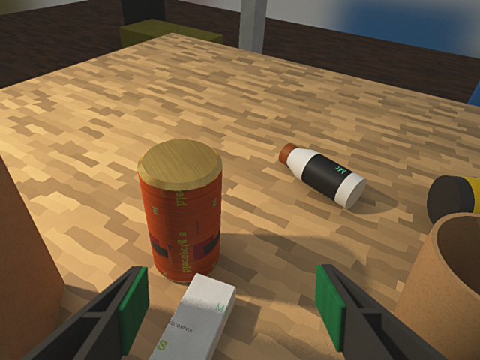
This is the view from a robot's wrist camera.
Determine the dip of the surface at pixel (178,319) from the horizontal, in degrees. approximately 0°
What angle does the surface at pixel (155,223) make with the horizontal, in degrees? approximately 90°
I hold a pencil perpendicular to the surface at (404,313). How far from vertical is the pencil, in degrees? approximately 83°
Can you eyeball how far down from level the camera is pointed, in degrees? approximately 39°
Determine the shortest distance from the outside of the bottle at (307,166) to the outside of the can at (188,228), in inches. approximately 5.7 inches
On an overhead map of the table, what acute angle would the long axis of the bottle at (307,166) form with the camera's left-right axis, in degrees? approximately 47°
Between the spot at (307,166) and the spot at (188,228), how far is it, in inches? approximately 8.0 inches
